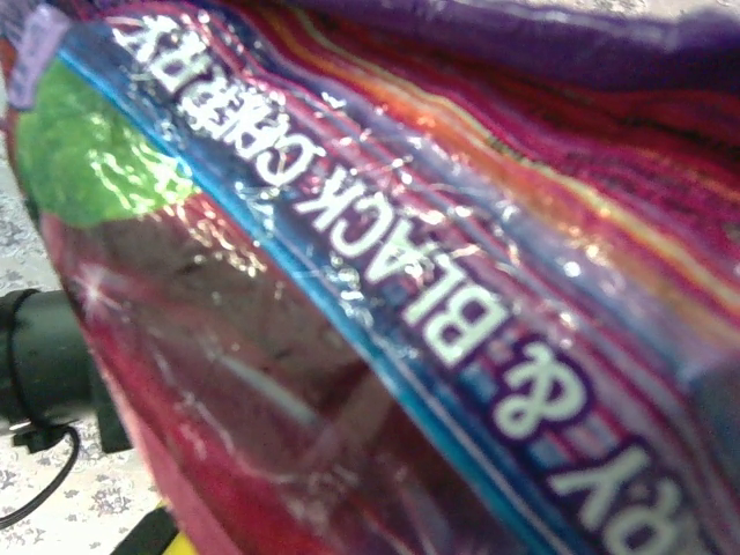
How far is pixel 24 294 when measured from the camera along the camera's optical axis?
183 mm

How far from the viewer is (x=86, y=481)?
517mm

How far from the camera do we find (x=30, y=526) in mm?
500

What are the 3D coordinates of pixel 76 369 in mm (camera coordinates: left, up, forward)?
(113, -35, 172)

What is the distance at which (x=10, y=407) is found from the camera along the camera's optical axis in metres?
0.168

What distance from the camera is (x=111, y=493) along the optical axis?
1.763 feet

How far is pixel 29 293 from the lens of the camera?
0.185 m

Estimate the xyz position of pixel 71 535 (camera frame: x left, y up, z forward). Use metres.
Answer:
(0.355, -0.305, 0.528)

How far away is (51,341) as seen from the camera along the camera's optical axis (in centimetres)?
17.1

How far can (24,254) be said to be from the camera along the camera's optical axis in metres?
0.417

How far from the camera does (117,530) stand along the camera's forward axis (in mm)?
558
